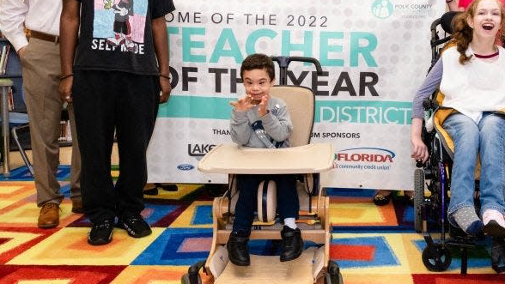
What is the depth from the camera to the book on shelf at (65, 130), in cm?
564.1
